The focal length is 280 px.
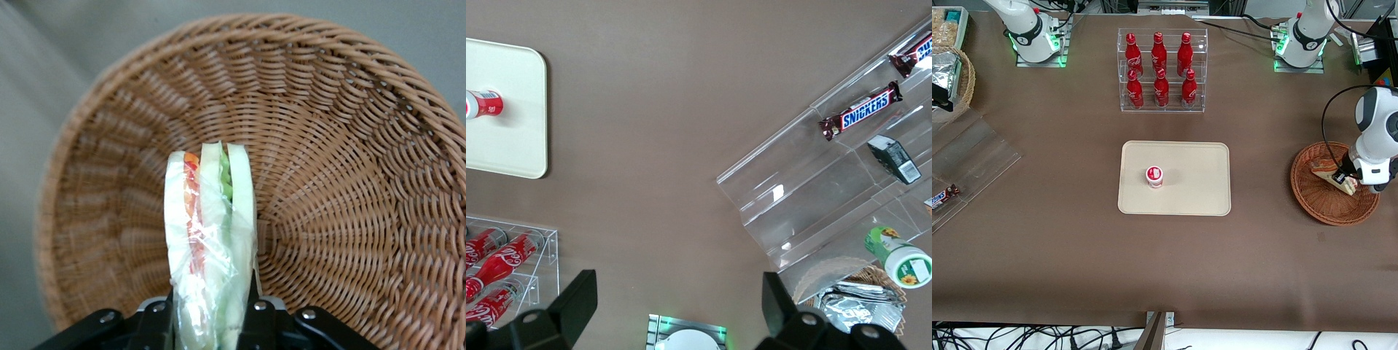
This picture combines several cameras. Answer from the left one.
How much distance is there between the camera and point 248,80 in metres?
0.199

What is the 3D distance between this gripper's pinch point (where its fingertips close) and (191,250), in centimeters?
4.1

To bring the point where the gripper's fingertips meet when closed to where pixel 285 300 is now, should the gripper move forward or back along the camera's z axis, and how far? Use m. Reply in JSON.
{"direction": "forward", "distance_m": 0.056}

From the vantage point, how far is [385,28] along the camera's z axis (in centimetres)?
21.2

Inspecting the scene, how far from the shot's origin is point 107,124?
7.56 inches

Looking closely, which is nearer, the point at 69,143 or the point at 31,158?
the point at 69,143

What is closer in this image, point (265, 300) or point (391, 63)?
point (265, 300)

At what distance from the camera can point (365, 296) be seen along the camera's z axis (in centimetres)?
20.8

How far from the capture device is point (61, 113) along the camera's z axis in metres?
0.241

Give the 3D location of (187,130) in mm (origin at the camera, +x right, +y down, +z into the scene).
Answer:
(-36, -37, 216)

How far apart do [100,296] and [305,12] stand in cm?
27.1

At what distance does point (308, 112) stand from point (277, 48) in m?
0.055

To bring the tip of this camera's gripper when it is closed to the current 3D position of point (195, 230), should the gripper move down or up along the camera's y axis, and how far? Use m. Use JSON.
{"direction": "up", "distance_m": 0.029}

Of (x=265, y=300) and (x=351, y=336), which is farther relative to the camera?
(x=265, y=300)

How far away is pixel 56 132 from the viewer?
0.243 meters

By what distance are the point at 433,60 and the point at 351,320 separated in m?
0.204

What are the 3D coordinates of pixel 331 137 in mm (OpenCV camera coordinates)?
(70, -30, 205)

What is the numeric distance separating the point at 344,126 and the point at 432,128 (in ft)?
0.184

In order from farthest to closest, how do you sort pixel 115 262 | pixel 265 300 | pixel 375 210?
pixel 115 262
pixel 375 210
pixel 265 300

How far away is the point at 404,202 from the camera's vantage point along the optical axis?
195 mm

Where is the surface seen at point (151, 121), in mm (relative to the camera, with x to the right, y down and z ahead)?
(-62, -42, 208)

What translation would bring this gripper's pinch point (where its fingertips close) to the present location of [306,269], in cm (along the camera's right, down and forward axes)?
(6.7, 1.7, 5.2)

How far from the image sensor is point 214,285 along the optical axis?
12.2cm

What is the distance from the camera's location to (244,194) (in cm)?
14.6

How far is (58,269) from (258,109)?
182mm

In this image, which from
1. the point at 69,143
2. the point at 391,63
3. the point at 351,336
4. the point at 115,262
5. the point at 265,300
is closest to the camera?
the point at 351,336

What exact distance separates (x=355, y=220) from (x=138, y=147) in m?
0.172
